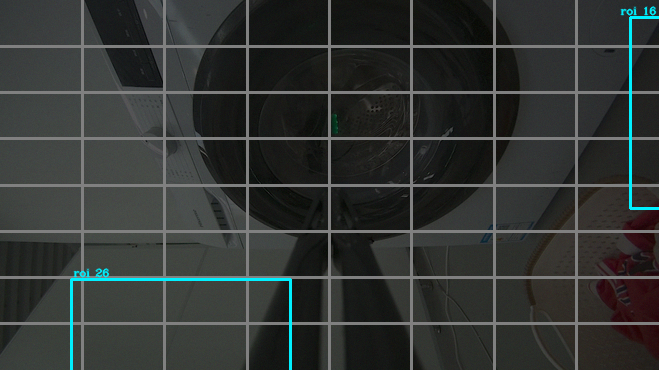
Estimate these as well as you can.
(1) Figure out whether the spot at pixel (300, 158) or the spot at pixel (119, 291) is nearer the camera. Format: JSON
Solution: {"estimate": "spot at pixel (300, 158)"}
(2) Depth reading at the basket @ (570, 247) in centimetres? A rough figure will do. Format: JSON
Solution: {"estimate_cm": 42}
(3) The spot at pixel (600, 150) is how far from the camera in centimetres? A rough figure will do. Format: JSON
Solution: {"estimate_cm": 46}
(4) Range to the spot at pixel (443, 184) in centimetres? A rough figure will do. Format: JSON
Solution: {"estimate_cm": 46}
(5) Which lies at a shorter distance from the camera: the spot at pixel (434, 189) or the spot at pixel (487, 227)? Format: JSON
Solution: {"estimate": "spot at pixel (434, 189)"}
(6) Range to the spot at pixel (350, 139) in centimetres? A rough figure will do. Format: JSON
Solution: {"estimate_cm": 47}
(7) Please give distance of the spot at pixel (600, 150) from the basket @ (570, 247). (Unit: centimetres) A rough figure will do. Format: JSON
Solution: {"estimate_cm": 21}
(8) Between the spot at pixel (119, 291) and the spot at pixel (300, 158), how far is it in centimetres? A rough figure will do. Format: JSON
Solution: {"estimate_cm": 156}
